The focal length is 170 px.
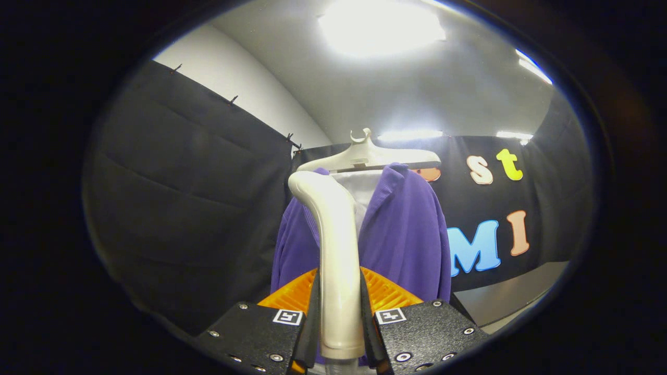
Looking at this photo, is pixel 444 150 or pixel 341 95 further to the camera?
pixel 341 95

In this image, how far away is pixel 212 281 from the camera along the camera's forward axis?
51.5 cm

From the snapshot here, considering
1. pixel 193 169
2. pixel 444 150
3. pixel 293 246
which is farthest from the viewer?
pixel 444 150

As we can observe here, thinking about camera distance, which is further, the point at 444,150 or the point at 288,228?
the point at 444,150

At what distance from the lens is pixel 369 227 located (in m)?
0.303

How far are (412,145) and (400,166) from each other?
0.862m

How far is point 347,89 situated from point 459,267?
2446mm

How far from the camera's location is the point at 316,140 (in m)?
2.637

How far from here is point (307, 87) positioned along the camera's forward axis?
72.43 inches

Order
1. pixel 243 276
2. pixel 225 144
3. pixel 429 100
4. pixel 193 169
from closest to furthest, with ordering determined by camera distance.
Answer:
pixel 193 169
pixel 243 276
pixel 225 144
pixel 429 100

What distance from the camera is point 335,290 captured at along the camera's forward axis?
0.325 ft

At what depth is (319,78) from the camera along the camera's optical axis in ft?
5.545

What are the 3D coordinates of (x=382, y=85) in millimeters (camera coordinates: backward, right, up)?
(-1747, 571, 1635)

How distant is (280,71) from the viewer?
1.487m

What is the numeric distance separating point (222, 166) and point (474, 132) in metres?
3.572

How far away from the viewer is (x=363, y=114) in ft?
7.941

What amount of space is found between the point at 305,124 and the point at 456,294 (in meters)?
2.725

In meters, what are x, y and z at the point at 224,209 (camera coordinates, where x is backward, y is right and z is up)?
(-0.679, -0.541, -0.081)

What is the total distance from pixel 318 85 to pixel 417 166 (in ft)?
7.153

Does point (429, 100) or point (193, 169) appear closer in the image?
point (193, 169)

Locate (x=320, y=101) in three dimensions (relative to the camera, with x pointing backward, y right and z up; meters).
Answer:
(-2.161, -0.269, 1.568)

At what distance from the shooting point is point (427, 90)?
5.462ft

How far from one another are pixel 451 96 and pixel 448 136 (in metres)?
1.532
